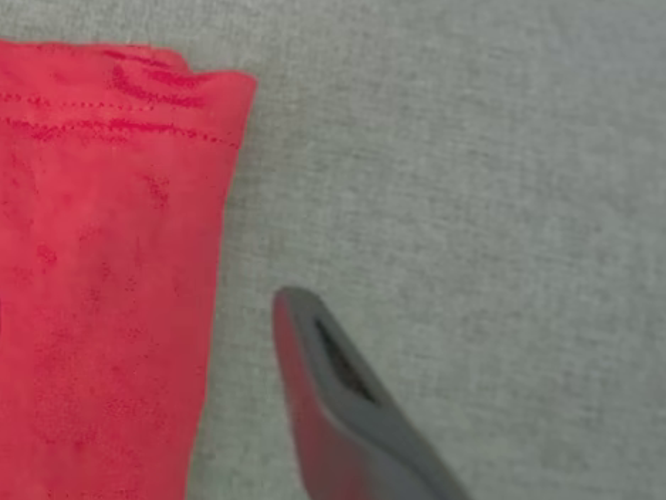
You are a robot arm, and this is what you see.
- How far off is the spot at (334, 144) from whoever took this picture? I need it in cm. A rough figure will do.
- 17 cm
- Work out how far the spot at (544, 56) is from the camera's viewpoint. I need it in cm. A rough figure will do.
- 20 cm
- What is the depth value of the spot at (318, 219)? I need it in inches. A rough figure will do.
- 7 in
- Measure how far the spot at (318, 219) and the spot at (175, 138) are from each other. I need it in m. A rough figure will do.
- 0.04 m
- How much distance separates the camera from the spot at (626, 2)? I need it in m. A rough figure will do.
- 0.21 m
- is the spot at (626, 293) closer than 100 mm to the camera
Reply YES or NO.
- NO
